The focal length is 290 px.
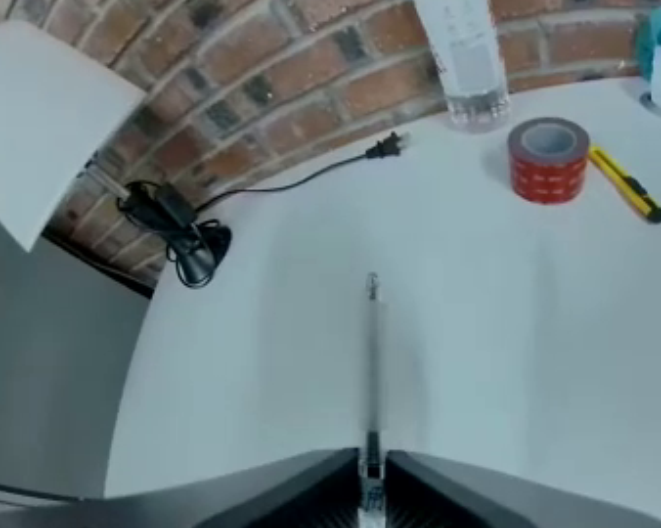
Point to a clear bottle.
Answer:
[458,12]

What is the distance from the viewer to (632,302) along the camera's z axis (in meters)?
0.130

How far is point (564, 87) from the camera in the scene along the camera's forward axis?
0.257 meters

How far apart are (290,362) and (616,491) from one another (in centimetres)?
25.4

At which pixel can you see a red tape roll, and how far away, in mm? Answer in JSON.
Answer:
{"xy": [550, 159], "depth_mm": 172}

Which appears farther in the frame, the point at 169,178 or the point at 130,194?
the point at 169,178

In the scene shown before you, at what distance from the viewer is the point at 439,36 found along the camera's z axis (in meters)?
0.216

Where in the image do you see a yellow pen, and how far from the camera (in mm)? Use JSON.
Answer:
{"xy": [624, 182], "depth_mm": 161}

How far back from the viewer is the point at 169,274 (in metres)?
0.475

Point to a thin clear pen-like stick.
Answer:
(370, 358)

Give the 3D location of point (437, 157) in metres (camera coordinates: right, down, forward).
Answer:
(0.107, -0.113, 0.290)

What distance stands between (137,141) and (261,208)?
229 mm

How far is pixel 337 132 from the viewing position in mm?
381

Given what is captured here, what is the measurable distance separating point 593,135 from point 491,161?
105mm

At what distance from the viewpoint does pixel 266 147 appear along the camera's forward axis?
1.362 ft

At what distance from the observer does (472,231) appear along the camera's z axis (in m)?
0.223

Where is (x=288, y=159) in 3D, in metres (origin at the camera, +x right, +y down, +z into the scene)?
(-0.062, -0.151, 0.426)

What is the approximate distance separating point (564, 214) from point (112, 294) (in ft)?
2.736

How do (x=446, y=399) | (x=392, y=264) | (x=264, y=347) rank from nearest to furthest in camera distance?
1. (x=446, y=399)
2. (x=392, y=264)
3. (x=264, y=347)

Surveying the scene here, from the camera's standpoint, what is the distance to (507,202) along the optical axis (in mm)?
219

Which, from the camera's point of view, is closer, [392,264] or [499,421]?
[499,421]
